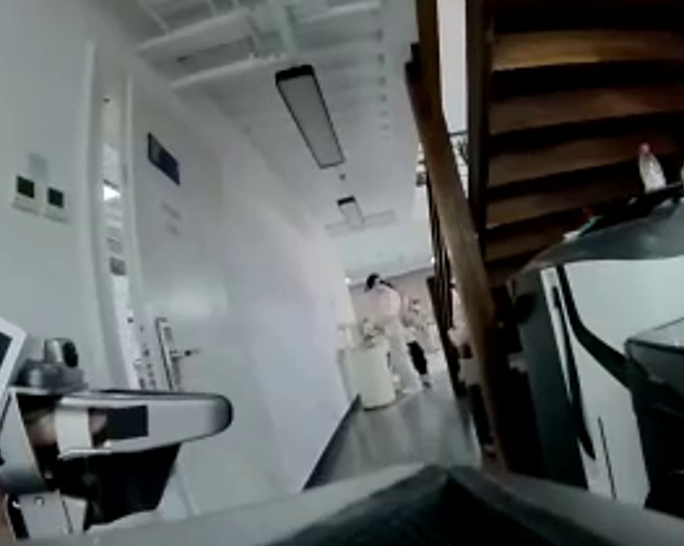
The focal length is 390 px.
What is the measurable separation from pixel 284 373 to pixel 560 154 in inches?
84.50

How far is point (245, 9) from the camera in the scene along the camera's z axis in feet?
5.190

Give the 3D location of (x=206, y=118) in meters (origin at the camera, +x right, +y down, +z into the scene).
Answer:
(-0.818, -0.893, 2.261)

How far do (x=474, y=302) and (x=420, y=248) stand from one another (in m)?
2.310

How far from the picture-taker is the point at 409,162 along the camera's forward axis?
3888 millimetres

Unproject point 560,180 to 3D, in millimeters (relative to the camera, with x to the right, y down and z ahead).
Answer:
(1161, -515, 1864)

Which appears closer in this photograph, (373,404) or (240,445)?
(240,445)

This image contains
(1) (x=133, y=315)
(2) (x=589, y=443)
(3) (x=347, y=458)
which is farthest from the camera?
(3) (x=347, y=458)

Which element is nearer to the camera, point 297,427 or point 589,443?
point 589,443

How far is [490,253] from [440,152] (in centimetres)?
64.2

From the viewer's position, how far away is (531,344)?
1171 millimetres

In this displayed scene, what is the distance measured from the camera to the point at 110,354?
1154mm

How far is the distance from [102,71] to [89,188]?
1.676 ft

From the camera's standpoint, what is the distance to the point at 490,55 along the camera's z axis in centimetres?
124.5

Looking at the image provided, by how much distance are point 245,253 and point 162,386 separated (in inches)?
50.70

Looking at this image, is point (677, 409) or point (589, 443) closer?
point (677, 409)

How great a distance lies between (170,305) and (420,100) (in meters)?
1.621

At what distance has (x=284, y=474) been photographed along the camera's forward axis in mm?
2139

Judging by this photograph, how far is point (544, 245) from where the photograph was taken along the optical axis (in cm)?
206.8

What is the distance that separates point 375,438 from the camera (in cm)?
330.5

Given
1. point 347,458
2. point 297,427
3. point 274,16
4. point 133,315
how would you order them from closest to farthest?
1. point 133,315
2. point 274,16
3. point 297,427
4. point 347,458

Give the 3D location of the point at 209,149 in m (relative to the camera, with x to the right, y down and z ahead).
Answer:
(-0.765, -0.687, 2.208)

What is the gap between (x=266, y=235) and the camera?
300.0 centimetres
